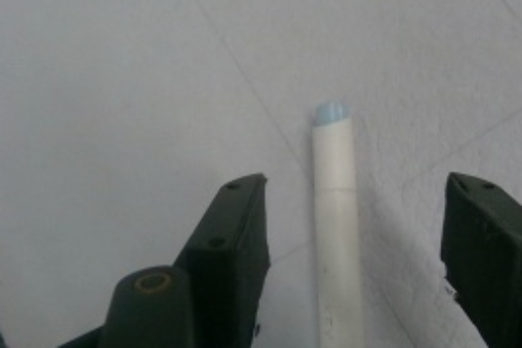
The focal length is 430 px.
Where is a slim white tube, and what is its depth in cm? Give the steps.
Location: (337, 216)
Endpoints: (316, 263), (358, 261)
Apparent size = √((358 − 316)² + (263 − 261)²) = 42 px
Actual size ≈ 1.3 cm
Distance = focal length × actual size ÷ apparent size = 430 × 1.3 ÷ 42 = 13.3 cm
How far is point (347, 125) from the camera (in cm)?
14.0
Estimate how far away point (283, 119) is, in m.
0.145
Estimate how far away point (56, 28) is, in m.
0.155
